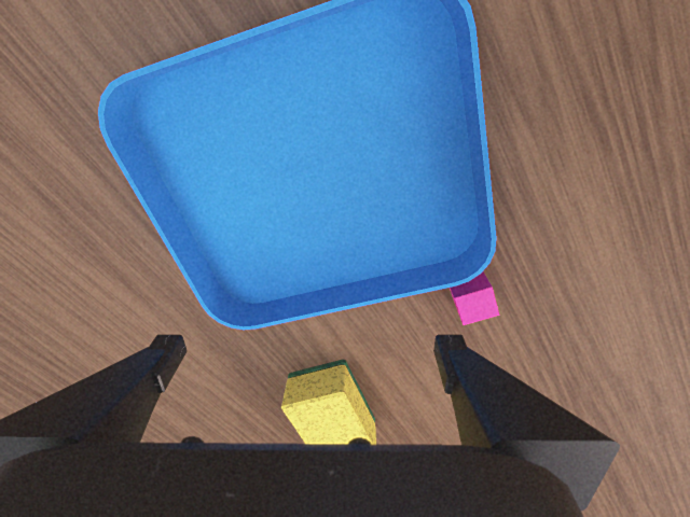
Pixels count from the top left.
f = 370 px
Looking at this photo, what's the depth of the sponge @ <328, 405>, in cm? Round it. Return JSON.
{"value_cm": 31}

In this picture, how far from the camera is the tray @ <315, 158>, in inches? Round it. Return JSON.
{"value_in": 10}

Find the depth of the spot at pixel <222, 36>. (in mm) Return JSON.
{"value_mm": 212}

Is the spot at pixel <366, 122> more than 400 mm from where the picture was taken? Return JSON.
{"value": false}

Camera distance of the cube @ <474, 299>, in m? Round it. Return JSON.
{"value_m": 0.27}

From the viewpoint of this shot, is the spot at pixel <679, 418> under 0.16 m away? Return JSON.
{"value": false}

